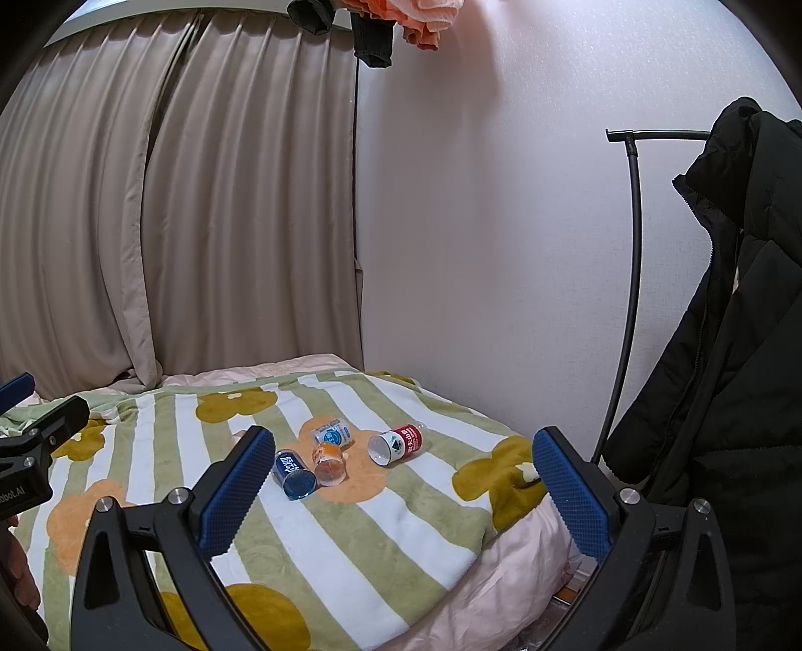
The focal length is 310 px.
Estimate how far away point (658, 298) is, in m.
0.474
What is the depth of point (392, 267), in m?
1.179
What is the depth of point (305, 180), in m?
1.203
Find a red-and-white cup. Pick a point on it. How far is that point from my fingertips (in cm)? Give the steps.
Where the fingertips would meet: pixel (404, 427), depth ≈ 12.9 cm
Red-and-white cup: pixel (391, 446), depth ≈ 54.4 cm
Forward = object depth − fingertip depth = 54.4 − 12.9 = 41.5 cm
Right of the fingertips ≈ -2.0 cm
Down from the fingertips ≈ 15.4 cm
Total distance = √(forward² + right² + down²) = √(41.5² + (-2.0)² + 15.4²) = 44.3 cm
